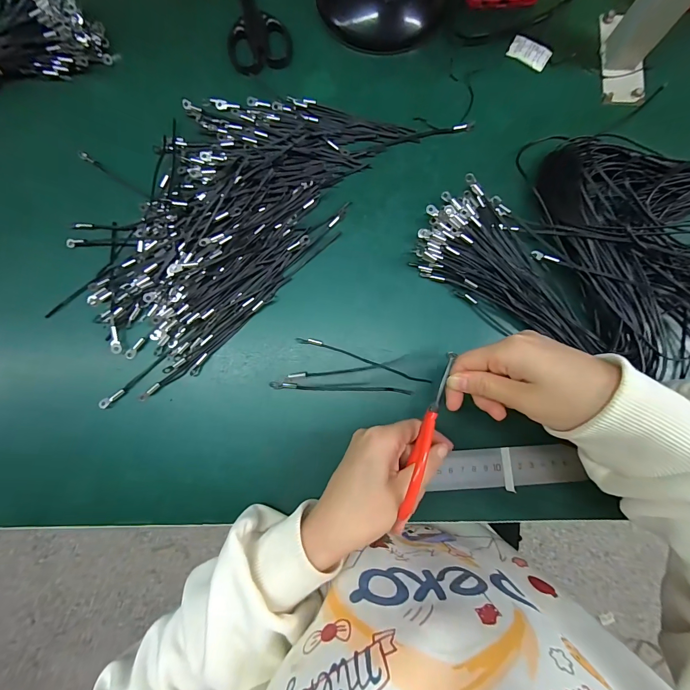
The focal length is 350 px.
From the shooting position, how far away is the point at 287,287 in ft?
1.05

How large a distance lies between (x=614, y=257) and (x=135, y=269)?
41.9 cm

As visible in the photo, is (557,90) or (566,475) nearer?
(566,475)

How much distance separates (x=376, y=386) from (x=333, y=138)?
241mm

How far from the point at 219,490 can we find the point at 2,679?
1238 mm

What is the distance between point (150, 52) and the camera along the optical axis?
13.88 inches

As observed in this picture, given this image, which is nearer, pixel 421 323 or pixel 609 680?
pixel 609 680

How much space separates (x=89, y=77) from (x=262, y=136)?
0.19 meters

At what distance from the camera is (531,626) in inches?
8.24

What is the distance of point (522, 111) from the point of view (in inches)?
13.43

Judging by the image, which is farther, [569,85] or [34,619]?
[34,619]

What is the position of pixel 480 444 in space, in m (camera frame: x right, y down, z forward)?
(0.116, 0.085, 0.297)

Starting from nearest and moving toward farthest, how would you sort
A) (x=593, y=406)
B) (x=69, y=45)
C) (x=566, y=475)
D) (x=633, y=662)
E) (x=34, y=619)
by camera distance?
(x=593, y=406)
(x=633, y=662)
(x=566, y=475)
(x=69, y=45)
(x=34, y=619)

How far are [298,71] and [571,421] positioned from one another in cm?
39.3

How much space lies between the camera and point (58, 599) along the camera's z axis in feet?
3.09

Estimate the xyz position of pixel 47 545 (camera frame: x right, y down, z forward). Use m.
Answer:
(-0.816, 0.551, 0.950)

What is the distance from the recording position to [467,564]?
0.908ft

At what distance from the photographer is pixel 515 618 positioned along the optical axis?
0.21 metres

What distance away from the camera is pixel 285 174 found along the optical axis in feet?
1.07

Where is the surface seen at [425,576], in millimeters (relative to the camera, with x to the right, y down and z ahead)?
(60, 171, 256)

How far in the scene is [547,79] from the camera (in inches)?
13.59

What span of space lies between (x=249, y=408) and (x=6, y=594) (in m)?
1.20

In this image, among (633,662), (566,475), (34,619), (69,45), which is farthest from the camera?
(34,619)
